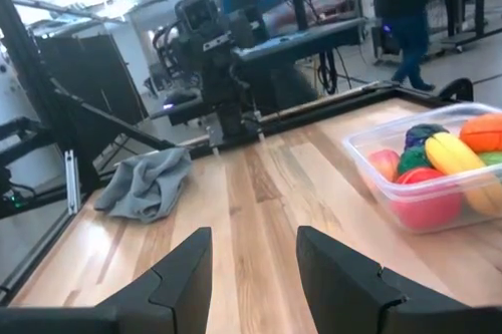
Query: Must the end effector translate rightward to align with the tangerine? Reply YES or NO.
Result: YES.
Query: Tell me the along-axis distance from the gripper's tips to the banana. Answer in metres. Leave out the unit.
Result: 0.202
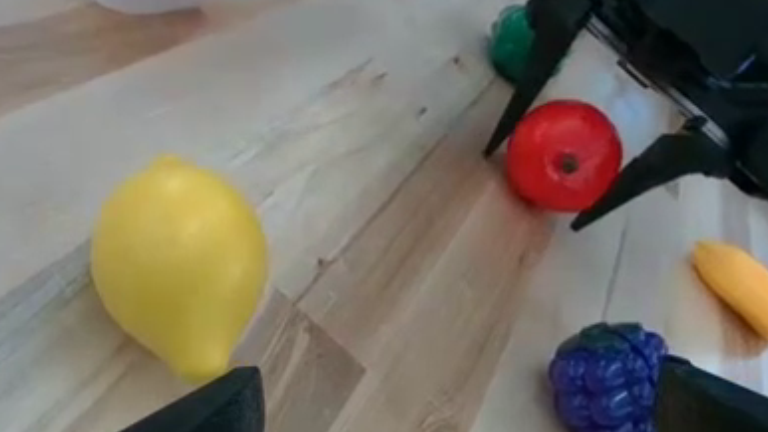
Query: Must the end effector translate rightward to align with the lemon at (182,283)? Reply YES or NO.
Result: NO.
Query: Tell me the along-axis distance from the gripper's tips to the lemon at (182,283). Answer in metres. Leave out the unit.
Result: 0.044
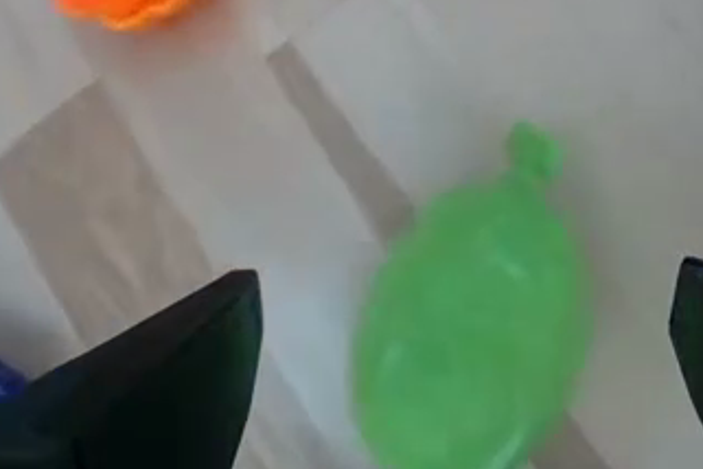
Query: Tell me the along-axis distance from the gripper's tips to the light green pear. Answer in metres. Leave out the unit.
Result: 0.024
